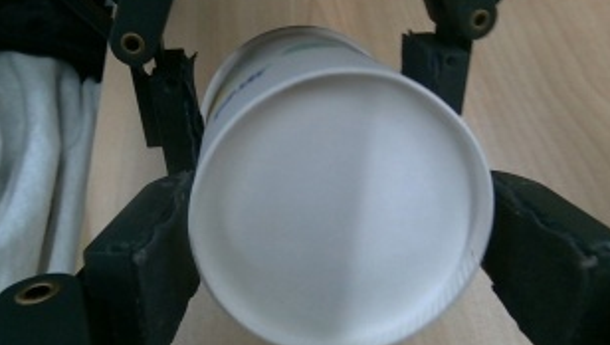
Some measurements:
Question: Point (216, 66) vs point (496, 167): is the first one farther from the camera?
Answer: Yep.

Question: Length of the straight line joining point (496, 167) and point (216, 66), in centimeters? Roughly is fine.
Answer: 15 cm.

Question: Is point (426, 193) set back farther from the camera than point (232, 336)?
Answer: Nope.

